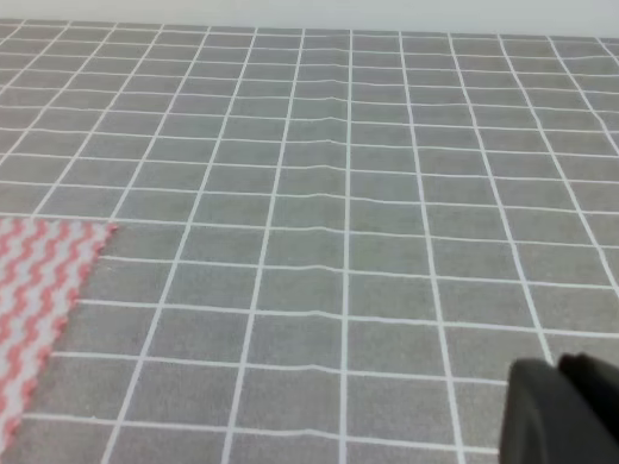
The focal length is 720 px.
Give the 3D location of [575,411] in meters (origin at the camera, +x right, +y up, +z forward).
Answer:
(0.032, -0.022, 0.089)

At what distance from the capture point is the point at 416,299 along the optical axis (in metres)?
0.37

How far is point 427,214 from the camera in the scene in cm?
44.4

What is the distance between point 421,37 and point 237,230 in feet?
1.23

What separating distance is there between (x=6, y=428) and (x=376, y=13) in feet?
1.74

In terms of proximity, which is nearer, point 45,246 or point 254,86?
point 45,246

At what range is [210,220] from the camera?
0.43m

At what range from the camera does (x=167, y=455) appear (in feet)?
0.94

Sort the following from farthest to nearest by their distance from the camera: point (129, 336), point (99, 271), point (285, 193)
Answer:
1. point (285, 193)
2. point (99, 271)
3. point (129, 336)

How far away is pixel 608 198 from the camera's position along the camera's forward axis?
0.46m

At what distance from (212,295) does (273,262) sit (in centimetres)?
4.3

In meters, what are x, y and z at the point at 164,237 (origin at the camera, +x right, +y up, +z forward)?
(-0.084, -0.003, 0.417)

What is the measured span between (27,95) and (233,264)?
29.3 cm

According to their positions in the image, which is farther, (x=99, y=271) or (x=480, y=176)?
(x=480, y=176)

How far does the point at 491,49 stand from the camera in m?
0.68

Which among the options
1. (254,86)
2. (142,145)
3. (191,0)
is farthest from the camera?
(191,0)

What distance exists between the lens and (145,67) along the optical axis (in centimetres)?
63.6

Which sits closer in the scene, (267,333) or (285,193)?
(267,333)

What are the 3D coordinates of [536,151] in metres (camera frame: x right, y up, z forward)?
(0.156, 0.055, 0.514)

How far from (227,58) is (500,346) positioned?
40.9cm

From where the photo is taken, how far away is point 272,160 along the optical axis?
0.50m

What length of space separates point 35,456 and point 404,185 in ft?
0.92

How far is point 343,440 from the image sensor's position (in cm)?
29.5
